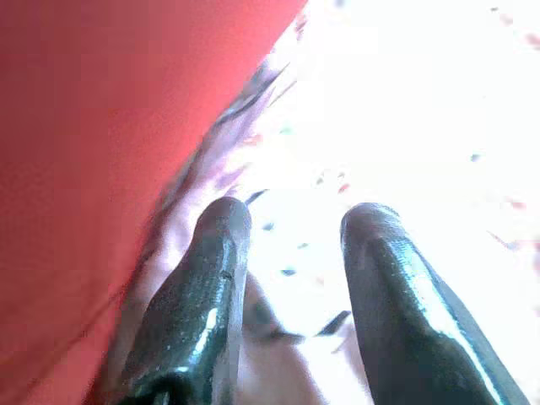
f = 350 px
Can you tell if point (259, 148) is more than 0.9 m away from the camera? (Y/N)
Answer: N
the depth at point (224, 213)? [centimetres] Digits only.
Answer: 9
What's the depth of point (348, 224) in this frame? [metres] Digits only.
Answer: 0.09
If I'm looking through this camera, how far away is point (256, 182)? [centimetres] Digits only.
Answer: 38
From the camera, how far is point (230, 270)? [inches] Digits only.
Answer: 3
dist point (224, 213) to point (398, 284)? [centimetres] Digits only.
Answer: 5
